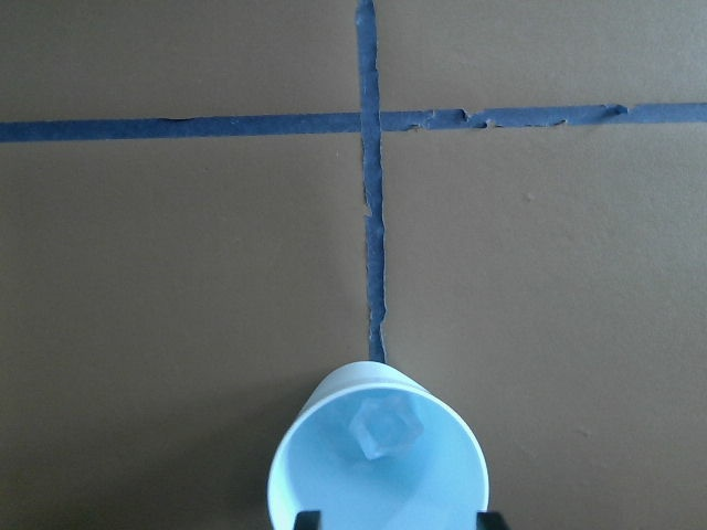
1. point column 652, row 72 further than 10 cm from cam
Yep.
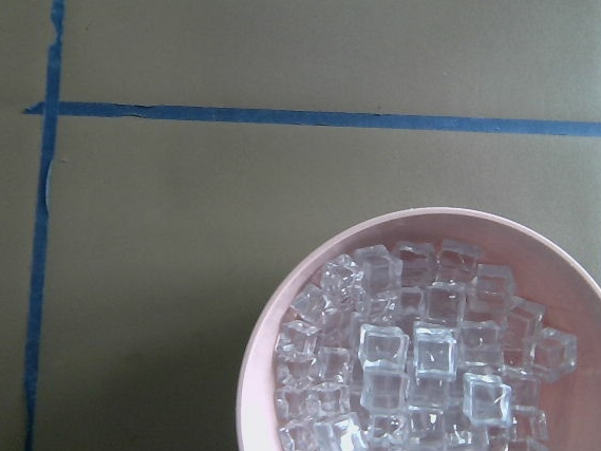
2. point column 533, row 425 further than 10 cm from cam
Yep.
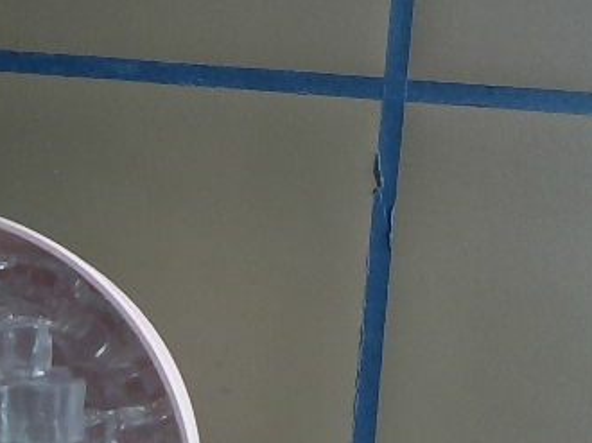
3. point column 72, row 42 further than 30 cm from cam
Yep.
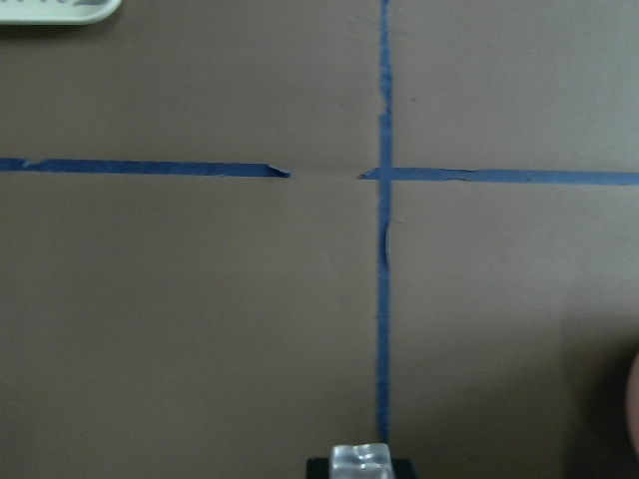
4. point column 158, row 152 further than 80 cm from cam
Nope.
